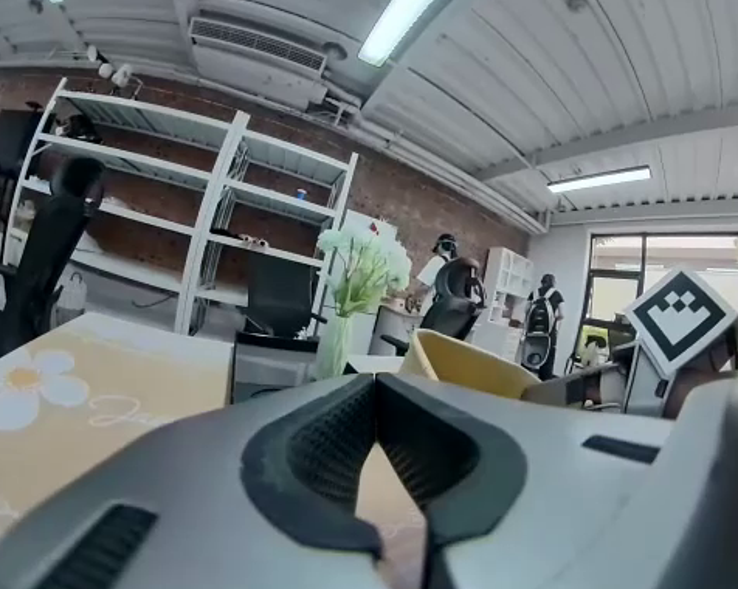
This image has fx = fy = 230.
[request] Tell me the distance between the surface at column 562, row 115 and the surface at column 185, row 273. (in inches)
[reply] Approximately 137.1 inches
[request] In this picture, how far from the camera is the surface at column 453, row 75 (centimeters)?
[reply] Approximately 143.4 centimeters
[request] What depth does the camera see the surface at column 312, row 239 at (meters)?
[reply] Approximately 2.361 meters
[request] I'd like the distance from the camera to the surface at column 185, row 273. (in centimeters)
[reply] Approximately 141.7 centimeters
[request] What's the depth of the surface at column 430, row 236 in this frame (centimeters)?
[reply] Approximately 299.3 centimeters
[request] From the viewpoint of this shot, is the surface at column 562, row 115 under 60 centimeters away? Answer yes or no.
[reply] No
